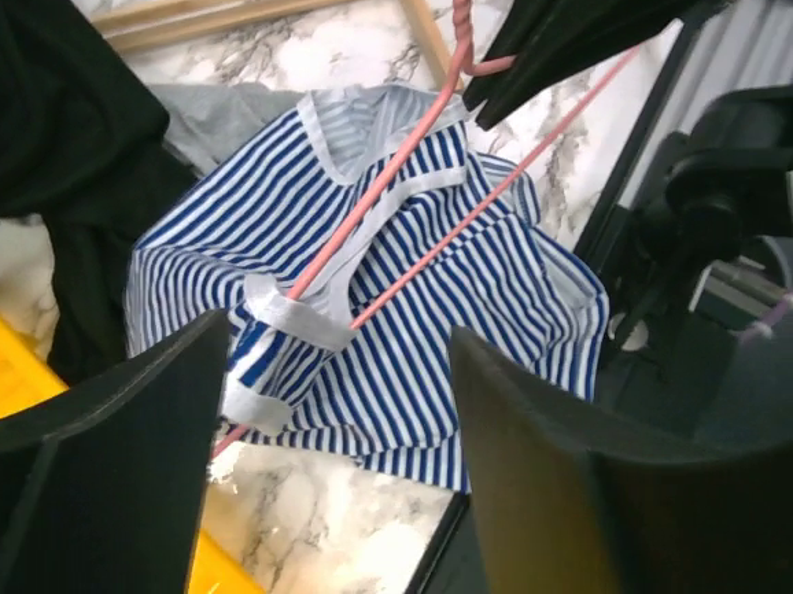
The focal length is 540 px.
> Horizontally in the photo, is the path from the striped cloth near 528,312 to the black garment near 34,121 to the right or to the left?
left
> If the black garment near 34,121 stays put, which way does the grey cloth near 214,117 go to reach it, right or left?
left
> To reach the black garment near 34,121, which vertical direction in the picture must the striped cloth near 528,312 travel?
up
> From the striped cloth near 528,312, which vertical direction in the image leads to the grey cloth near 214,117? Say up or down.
up
